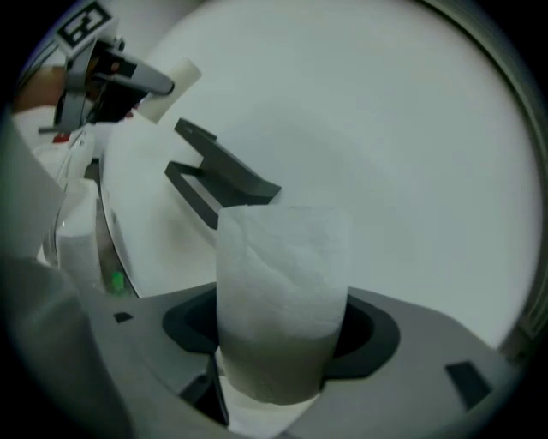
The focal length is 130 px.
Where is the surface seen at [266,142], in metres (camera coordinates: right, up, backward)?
(-0.014, 0.123, -0.191)

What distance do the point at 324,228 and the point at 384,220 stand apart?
15.6 centimetres

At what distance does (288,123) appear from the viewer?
17.8cm

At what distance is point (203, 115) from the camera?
220 mm

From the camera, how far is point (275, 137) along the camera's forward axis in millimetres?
186

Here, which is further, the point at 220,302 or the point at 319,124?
the point at 319,124

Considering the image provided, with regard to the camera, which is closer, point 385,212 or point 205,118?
point 385,212

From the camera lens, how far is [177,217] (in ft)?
0.879

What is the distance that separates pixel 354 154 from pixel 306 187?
0.086 metres

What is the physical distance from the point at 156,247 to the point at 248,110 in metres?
0.427

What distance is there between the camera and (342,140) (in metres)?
0.159

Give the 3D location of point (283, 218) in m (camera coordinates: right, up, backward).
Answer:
(0.004, 0.000, -0.067)

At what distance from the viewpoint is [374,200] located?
15.5 centimetres

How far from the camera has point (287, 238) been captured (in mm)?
66

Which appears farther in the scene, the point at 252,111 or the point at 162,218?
the point at 162,218

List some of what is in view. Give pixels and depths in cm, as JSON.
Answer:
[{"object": "new roll", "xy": [282, 291], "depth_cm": 6.2}]

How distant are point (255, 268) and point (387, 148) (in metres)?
0.229

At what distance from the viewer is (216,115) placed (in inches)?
8.40
